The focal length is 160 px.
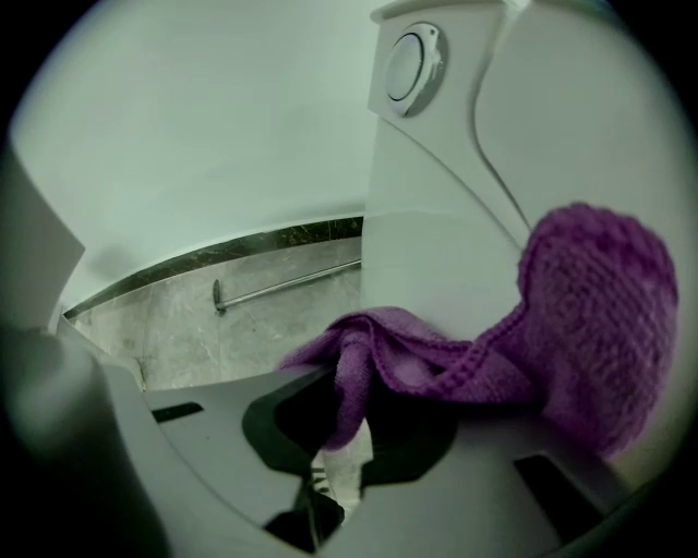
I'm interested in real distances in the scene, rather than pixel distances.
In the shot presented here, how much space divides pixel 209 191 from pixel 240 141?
0.15 m

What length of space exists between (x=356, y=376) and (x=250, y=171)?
443 millimetres

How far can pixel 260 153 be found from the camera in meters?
0.28

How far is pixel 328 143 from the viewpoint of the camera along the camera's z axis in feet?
1.00

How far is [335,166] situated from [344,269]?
1.011ft

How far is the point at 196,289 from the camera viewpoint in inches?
18.54

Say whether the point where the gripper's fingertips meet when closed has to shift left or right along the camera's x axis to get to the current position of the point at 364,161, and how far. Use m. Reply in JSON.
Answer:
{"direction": "right", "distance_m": 0.042}

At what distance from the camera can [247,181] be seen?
325mm

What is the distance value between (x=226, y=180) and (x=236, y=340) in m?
0.43

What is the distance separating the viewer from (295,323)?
0.46m

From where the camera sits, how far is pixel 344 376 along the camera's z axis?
0.09 m

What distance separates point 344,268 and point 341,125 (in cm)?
39.0

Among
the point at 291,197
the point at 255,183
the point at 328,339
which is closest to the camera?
the point at 328,339

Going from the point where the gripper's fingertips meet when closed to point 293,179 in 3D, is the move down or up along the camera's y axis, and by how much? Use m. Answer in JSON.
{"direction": "up", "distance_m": 0.303}

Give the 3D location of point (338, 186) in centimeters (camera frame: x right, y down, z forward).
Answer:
(-3.3, -25.4, 41.6)

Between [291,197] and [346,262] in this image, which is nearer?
[291,197]

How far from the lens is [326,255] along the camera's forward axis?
1.862ft

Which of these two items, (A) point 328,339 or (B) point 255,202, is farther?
(B) point 255,202

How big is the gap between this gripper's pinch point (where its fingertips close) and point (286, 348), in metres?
0.38

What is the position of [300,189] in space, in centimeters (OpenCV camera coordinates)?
(-13.2, -23.8, 39.2)

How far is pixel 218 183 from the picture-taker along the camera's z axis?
11.79 inches

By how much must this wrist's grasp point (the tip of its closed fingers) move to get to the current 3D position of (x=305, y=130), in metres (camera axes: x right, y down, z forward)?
(-0.085, -0.362, 0.160)

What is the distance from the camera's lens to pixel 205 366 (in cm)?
36.6

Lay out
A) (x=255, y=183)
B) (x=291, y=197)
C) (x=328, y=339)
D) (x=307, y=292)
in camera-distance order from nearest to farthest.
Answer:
(x=328, y=339), (x=255, y=183), (x=291, y=197), (x=307, y=292)

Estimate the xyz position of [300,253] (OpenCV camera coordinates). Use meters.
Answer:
(-0.176, -0.093, 0.563)

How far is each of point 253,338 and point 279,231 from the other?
33.5 cm

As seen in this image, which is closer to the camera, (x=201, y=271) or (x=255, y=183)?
(x=255, y=183)
